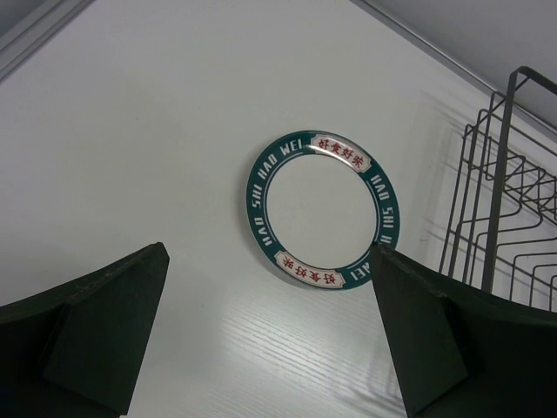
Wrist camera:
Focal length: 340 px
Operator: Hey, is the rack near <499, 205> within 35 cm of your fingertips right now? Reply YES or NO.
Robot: YES
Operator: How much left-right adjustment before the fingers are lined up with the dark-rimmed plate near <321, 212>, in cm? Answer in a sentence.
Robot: To line the gripper up with the dark-rimmed plate near <321, 212>, it needs to move 5.2 cm to the right.
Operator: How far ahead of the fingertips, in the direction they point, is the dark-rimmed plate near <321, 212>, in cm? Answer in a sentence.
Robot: Ignoring sideways offset, the dark-rimmed plate near <321, 212> is ahead of the fingertips along the tool axis by 15.8 cm.
